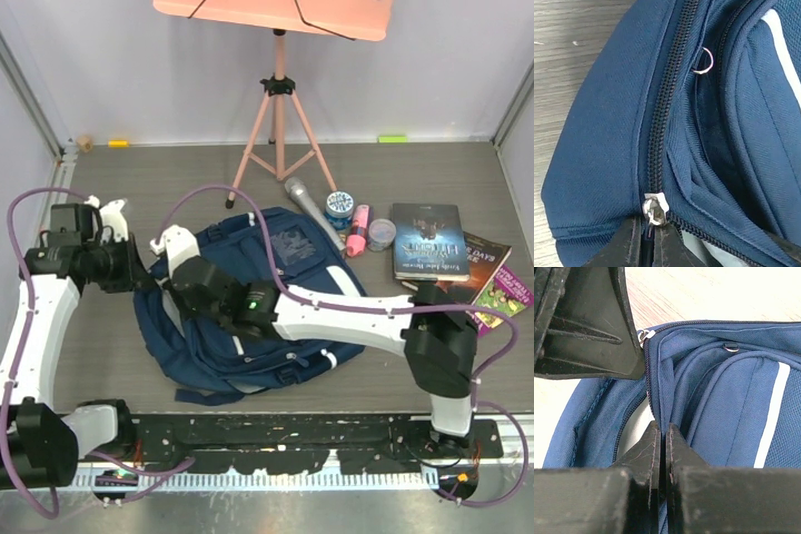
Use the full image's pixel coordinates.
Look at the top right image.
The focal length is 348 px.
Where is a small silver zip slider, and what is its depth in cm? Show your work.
Pixel: (656, 211)
Edge pixels: (656, 193), (656, 225)
Size in pixels = 225 - 193 = 32 px
Physical size ≈ 1.2 cm
Depth = focal length × physical size / size in pixels = 348 × 1.2 / 32 = 13.0 cm
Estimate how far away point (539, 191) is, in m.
0.28
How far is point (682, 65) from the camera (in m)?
0.14
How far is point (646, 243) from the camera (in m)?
0.13
